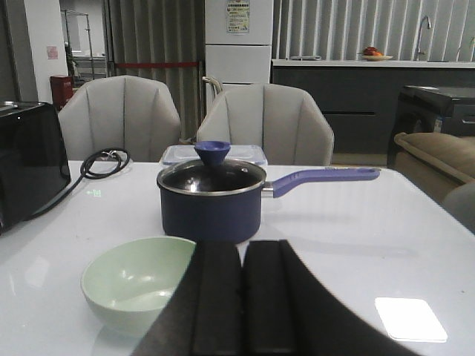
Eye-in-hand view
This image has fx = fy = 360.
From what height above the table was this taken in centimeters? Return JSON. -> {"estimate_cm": 28.0}
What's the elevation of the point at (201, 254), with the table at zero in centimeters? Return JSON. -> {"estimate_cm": 22.2}
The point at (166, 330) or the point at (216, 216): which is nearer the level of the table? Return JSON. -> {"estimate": "point at (216, 216)"}
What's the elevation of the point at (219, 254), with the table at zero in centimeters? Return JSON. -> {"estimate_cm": 22.2}
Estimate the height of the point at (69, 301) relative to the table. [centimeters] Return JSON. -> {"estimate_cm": 0.0}
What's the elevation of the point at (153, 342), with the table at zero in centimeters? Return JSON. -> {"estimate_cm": 22.4}
